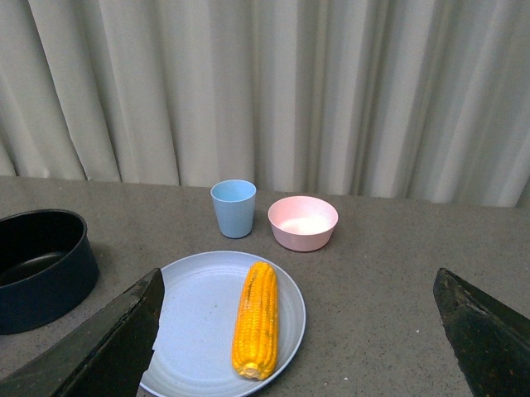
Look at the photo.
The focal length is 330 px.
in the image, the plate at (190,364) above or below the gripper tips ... Below.
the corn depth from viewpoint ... 0.340 meters.
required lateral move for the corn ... Left.
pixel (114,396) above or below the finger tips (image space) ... Below.
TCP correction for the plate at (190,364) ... Left 0.092 meters; down 0.270 meters.
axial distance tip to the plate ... 0.150 meters.
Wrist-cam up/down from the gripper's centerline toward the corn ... Down.
